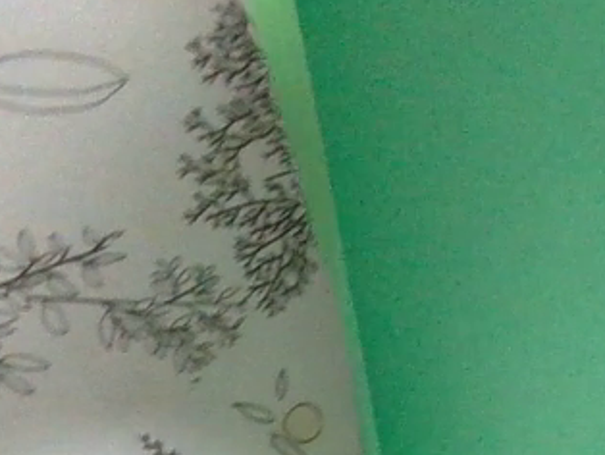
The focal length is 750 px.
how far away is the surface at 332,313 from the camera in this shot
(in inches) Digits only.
5.3

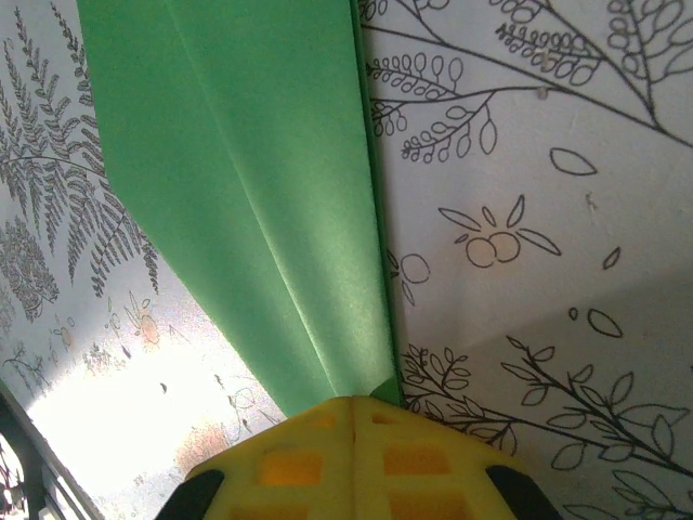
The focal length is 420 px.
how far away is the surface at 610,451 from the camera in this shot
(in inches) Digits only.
2.5

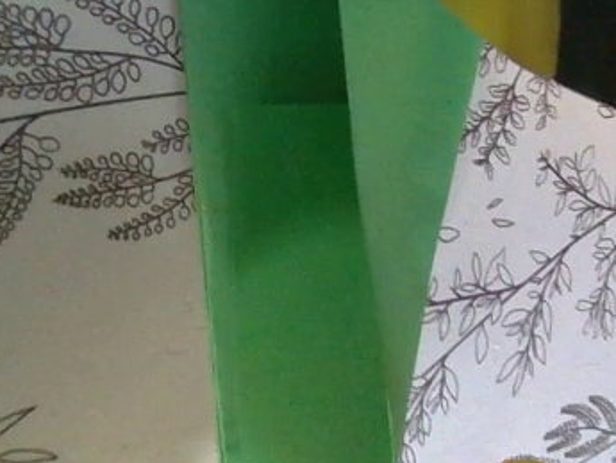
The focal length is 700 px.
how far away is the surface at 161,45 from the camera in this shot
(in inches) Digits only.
3.8

